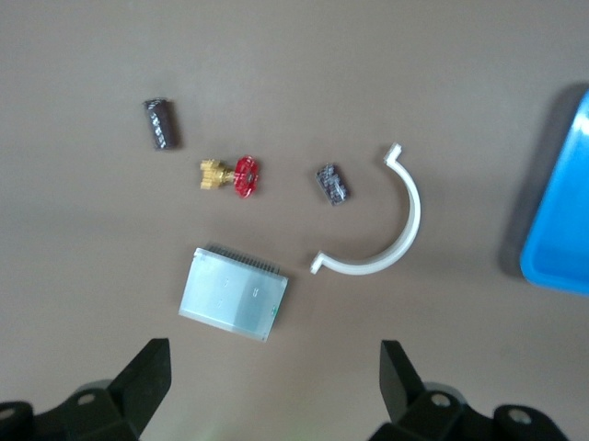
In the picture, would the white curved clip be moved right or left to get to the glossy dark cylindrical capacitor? Left.
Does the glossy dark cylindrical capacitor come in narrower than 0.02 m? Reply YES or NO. NO.
